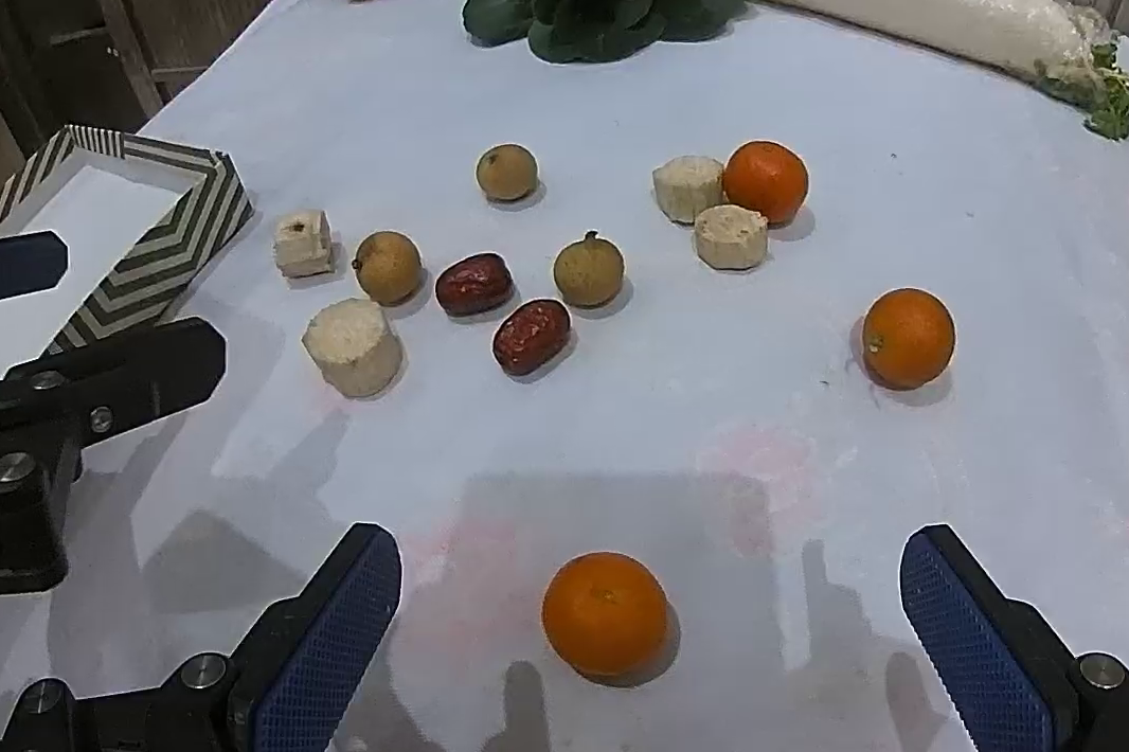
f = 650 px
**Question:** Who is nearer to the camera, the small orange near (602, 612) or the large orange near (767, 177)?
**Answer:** That would be the small orange.

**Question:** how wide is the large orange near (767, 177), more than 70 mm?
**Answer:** no

